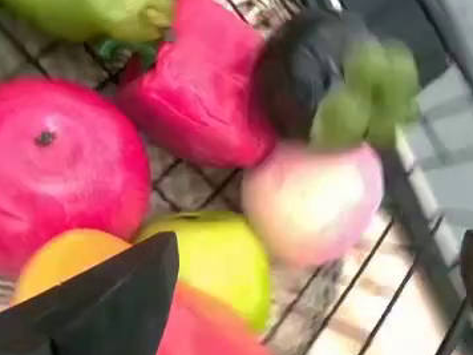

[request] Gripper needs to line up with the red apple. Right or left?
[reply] Left.
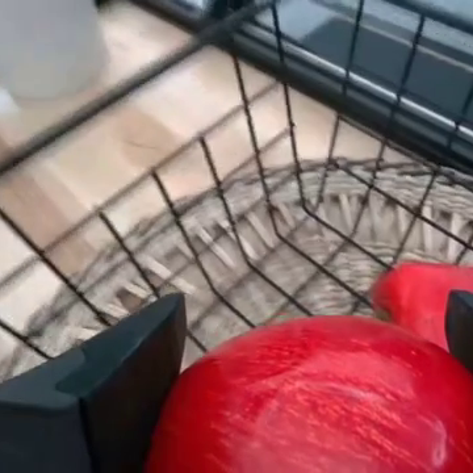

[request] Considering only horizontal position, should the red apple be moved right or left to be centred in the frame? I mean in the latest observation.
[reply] Left.
